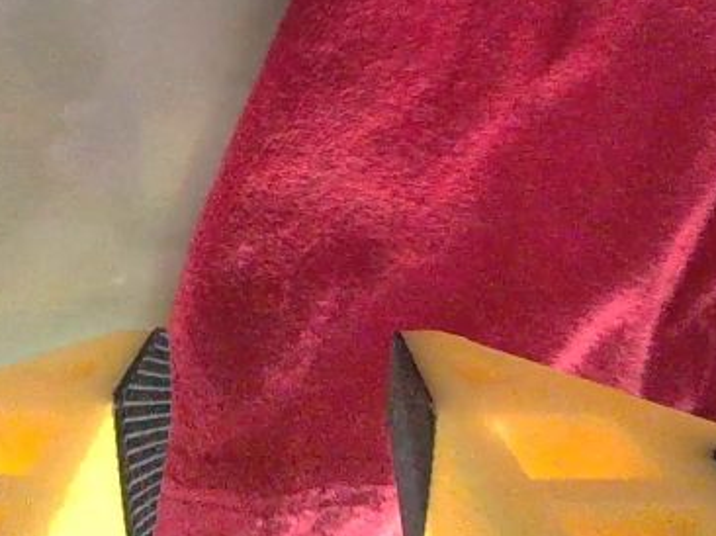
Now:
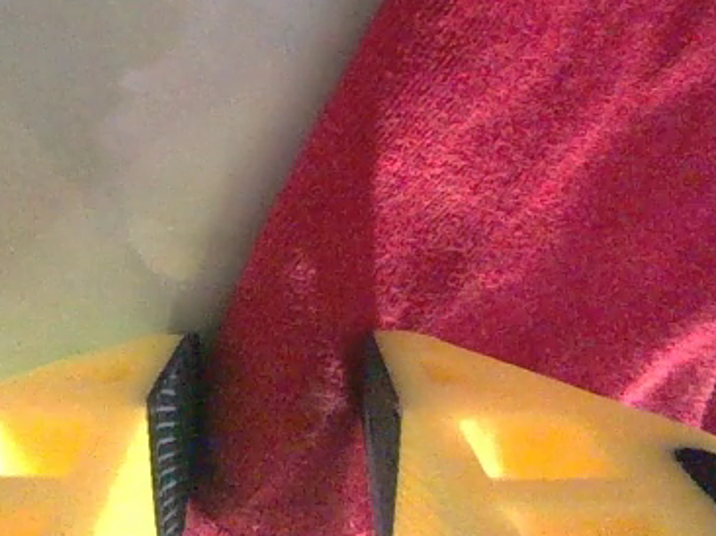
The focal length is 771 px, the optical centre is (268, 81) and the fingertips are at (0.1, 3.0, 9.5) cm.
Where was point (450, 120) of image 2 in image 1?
[346, 127]
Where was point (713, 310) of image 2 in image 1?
[630, 278]
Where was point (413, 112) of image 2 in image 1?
[310, 123]
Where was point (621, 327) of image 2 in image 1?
[544, 299]
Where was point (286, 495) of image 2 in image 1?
[240, 457]
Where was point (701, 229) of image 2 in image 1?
[612, 206]
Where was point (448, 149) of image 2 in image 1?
[350, 152]
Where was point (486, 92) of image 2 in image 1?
[376, 101]
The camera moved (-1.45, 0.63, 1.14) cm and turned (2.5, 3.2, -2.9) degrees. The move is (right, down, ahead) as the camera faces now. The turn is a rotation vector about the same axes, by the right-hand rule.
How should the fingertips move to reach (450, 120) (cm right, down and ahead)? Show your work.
In image 1: (346, 127)
Lens distortion: small
With the camera's turn undone = (346, 127) rotated by (-2.5, -3.2, 2.9) degrees = (300, 163)
Shift in x = 300 - 450 = -150 px
Pixels from centre = 300 - 268 = 32 px
Depth = (focal length * move right - pixels from centre * move ahead) / shift = (771 * (-1.45) - 32 * 1.14) / (-150) = (-1117.95 - 36.48) / (-150) = -1154.43 / (-150) = 7.7 cm
Right of the camera = (x - centre x) * depth / focal length = (450 - 268) * 7.7 / 771 = 1.8 cm
Down from the camera = (y - centre y) * depth / focal length = (120 - 81) * 7.7 / 771 = 0.4 cm
From the fingertips = (right, down, depth) - fingertips = (1.8, 0.4, 7.7) - (0.1, 3.0, 9.5) = (1.7, -2.6, -1.8) cm
Between the fingers? no
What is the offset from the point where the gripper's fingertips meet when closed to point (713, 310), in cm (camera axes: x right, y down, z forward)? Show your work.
In image 1: (630, 278)
Lens distortion: small
With the camera's turn undone = (630, 278) rotated by (-2.5, -3.2, 2.9) degrees = (572, 326)
Shift in x = 572 - 713 = -141 px
Pixels from centre = 572 - 268 = 304 px
Depth = (focal length * move right - pixels from centre * move ahead) / shift = (771 * (-1.45) - 304 * 1.14) / (-141) = (-1117.95 - 346.56) / (-141) = -1464.51 / (-141) = 10.4 cm
Right of the camera = (x - centre x) * depth / focal length = (713 - 268) * 10.4 / 771 = 6.0 cm
Down from the camera = (y - centre y) * depth / focal length = (310 - 81) * 10.4 / 771 = 3.1 cm
From the fingertips = (right, down, depth) - fingertips = (6.0, 3.1, 10.4) - (0.1, 3.0, 9.5) = (5.9, 0.1, 0.9) cm
Between the fingers? no
